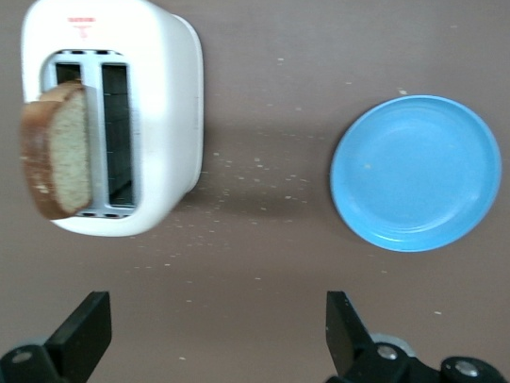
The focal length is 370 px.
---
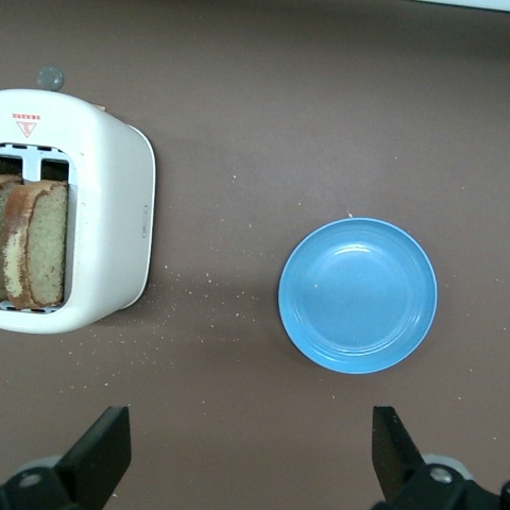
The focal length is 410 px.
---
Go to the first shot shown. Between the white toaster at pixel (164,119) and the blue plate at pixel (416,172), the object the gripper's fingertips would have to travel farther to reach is the blue plate.
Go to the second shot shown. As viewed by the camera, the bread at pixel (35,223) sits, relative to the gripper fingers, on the left.
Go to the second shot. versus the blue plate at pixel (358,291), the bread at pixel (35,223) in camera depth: closer
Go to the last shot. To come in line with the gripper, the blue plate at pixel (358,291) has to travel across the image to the left.
